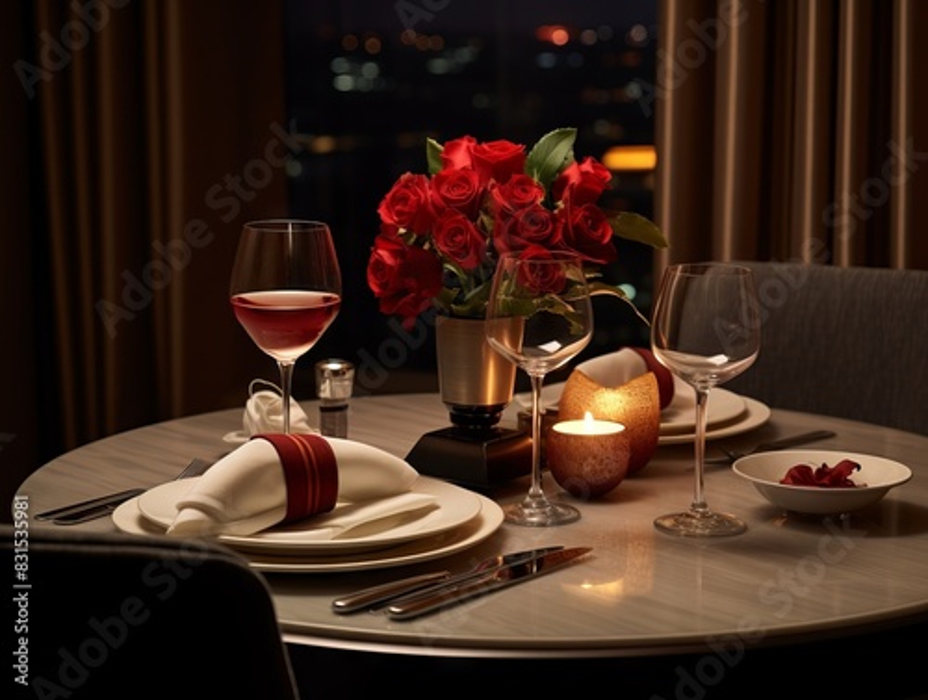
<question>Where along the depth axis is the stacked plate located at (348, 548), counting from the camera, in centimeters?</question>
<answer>About 149.6 cm</answer>
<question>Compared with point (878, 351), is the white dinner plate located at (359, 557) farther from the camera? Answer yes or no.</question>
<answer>No</answer>
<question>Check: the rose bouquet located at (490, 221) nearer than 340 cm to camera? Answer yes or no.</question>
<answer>Yes</answer>
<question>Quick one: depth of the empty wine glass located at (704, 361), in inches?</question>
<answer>About 63.5 in</answer>
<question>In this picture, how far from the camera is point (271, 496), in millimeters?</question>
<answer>About 1532 mm</answer>
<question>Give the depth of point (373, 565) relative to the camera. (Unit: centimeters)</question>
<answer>About 148.2 cm</answer>
